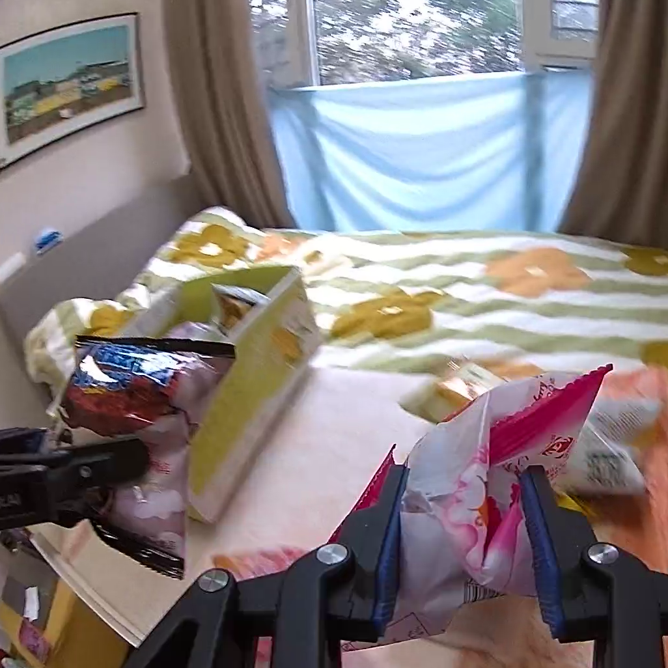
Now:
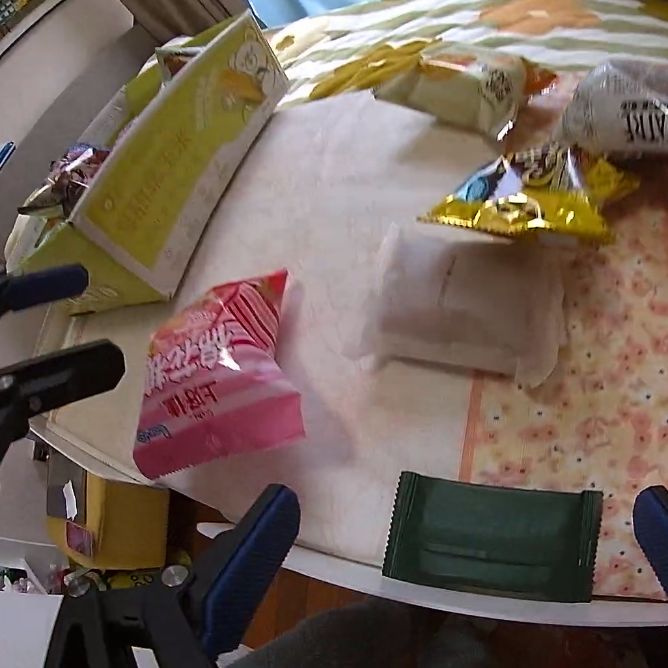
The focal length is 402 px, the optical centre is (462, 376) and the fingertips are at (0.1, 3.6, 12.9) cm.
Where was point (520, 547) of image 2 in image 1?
out of view
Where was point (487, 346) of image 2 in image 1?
[473, 633]
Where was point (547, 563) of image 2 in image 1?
out of view
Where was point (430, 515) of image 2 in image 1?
out of view
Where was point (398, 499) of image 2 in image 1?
out of view
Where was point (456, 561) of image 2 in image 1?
out of view
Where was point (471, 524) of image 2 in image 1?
out of view
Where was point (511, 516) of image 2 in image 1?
out of view
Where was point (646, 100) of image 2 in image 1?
[606, 453]
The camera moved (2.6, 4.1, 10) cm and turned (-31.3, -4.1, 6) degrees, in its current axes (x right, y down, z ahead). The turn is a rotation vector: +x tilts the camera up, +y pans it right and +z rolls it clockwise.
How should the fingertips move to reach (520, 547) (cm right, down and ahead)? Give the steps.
Match in image 1: out of view, so can't triangulate
Depth ≈ 16.1 cm
Right of the camera ≈ 2.5 cm
Down from the camera ≈ 7.4 cm
From the fingertips = (right, down, depth) − fingertips = (2.5, 7.4, 16.1) − (0.1, 3.6, 12.9) = (2.4, 3.8, 3.2) cm
If I closed now, would that point be between the fingertips? no
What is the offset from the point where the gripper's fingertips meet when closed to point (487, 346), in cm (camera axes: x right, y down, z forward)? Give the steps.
Match in image 1: (473, 633)
Lens distortion: too large to triangulate
Depth ≈ 18.0 cm
Right of the camera = (x − centre x) × depth / focal length = (487 − 462) × 18.0 / 402 = 1.1 cm
Down from the camera = (y − centre y) × depth / focal length = (346 − 376) × 18.0 / 402 = -1.3 cm
From the fingertips = (right, down, depth) − fingertips = (1.1, -1.3, 18.0) − (0.1, 3.6, 12.9) = (1.0, -4.9, 5.1) cm
If I closed now, would that point be between the fingertips? no
